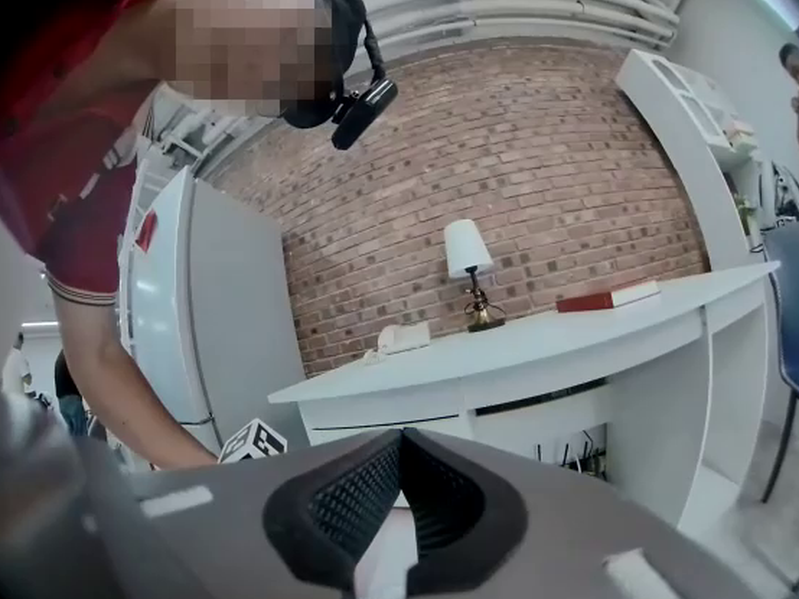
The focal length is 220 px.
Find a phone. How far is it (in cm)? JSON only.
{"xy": [403, 339], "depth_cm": 69.1}
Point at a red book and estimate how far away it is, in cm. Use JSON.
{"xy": [606, 299], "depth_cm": 36.9}
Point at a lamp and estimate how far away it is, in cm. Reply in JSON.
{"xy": [468, 259], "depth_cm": 67.1}
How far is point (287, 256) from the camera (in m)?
1.049
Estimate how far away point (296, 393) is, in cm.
34.7
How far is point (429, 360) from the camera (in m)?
0.397
